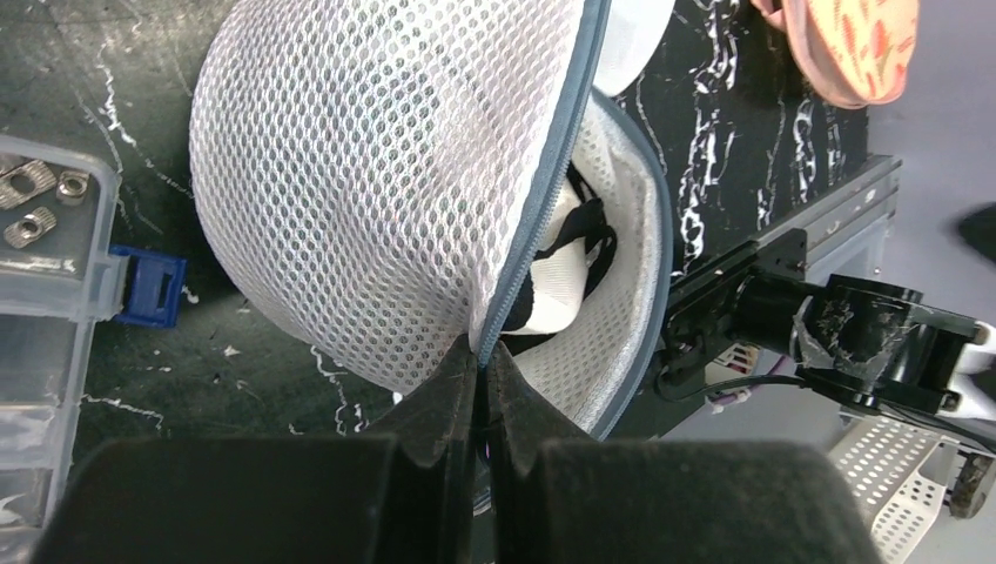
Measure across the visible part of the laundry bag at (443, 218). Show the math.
Real size: about 16.1 cm
Endpoints: (200, 218), (671, 218)
Size in the image = 671 - 200 = 471 px
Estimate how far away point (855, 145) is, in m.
0.498
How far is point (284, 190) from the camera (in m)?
0.143
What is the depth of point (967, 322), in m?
0.321
